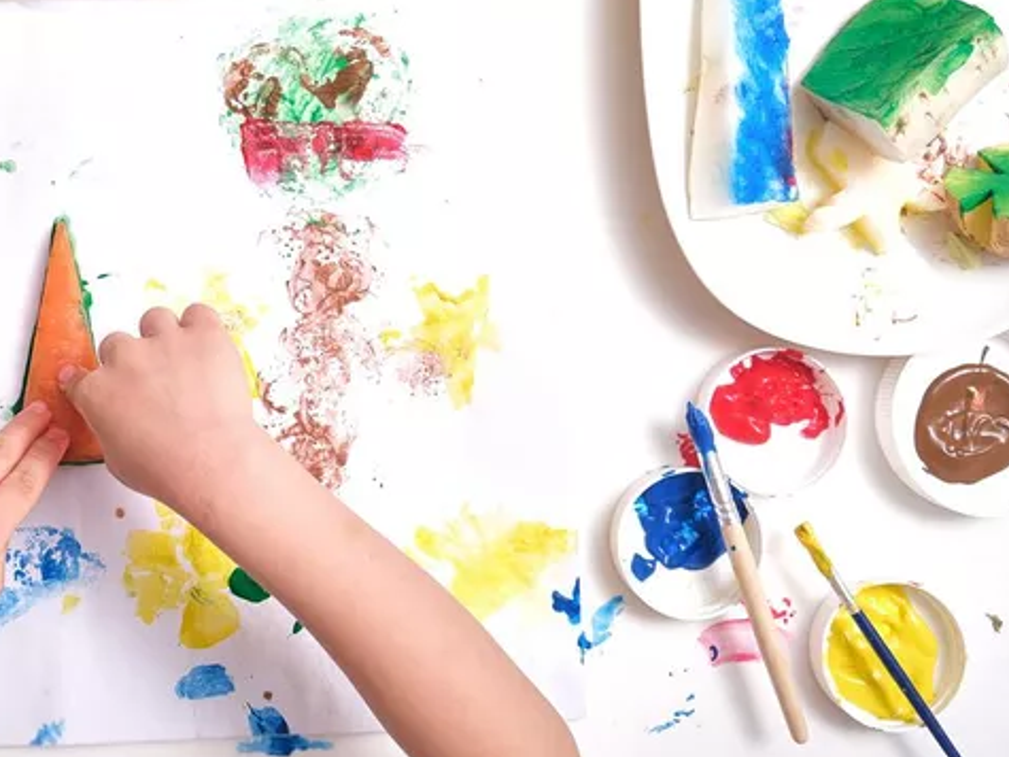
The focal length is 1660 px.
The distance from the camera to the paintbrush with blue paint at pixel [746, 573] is 66cm.
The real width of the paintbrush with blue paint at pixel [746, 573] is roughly 1cm.
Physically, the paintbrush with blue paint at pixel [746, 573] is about 14cm in length.
